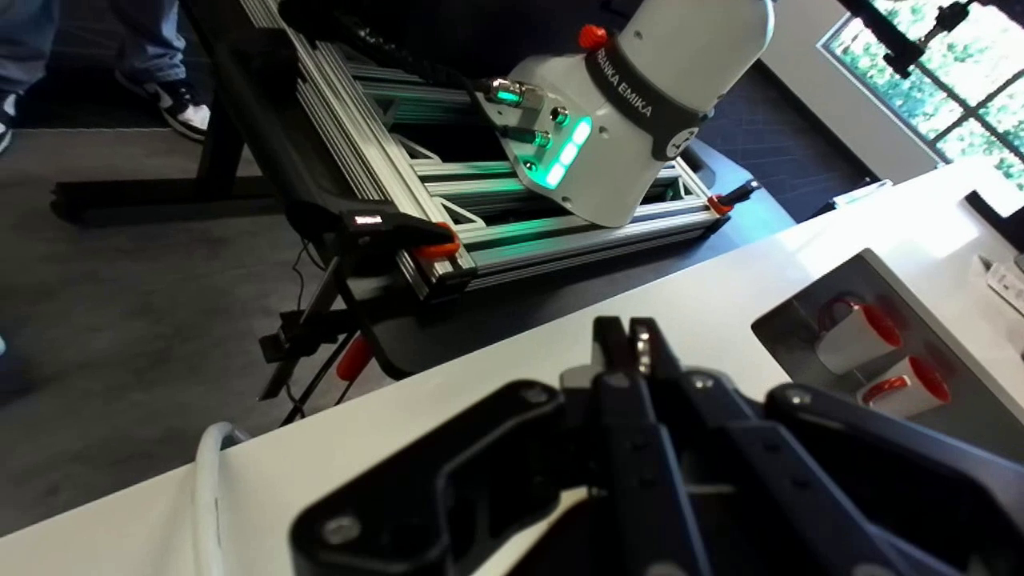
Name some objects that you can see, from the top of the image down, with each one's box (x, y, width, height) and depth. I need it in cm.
- aluminum profile frame: [240, 0, 480, 299]; 50.3 cm
- black and white sneaker: [115, 72, 95, 70]; 142.5 cm
- black and white sneaker: [0, 92, 18, 61]; 120.0 cm
- gray tray: [752, 250, 272, 212]; 67.0 cm
- white and red mug: [815, 302, 87, 72]; 95.8 cm
- white and red mug: [857, 356, 94, 62]; 90.5 cm

